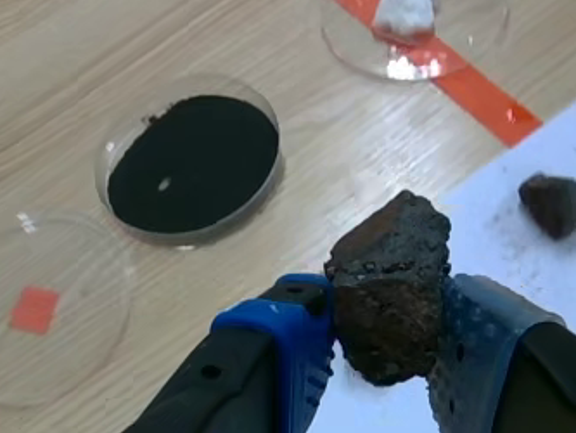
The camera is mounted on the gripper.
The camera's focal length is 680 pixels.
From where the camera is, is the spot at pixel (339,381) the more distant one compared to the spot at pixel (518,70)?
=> No
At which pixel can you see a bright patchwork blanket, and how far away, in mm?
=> Not in view
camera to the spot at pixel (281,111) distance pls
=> About 334 millimeters
